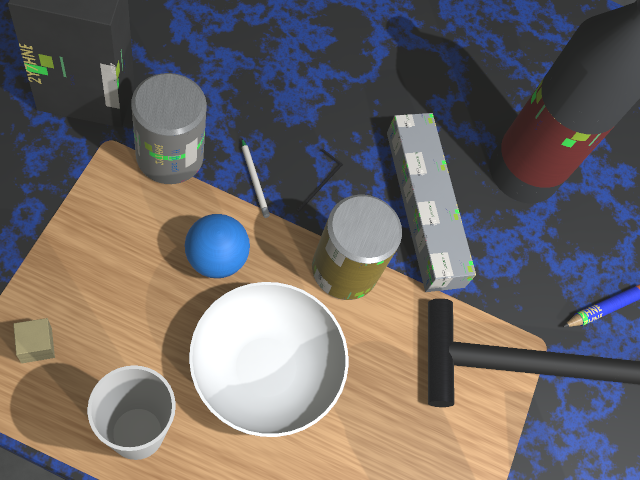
the cup at x=132, y=411 further from lens than the hex key at x=324, y=182
Nope.

Compute the depth of the hammer at x=505, y=359 in camera coordinates. (in centimeters) Just the number.
85.3

Where along the depth axis is the box at x=77, y=56, counting from the camera in centimeters? Just the number.
81.3

Depth ordering question: point x=387, y=107 in front of point x=261, y=288 relative to the camera?
Nope.

How far does the camera sit from point x=529, y=247 in centimeters? Just the number.
94.3

I need to know if point x=155, y=174 is closer than 40 cm to the camera.
Nope.

200 cm — is point x=464, y=57 closer than that to the camera?
Yep.

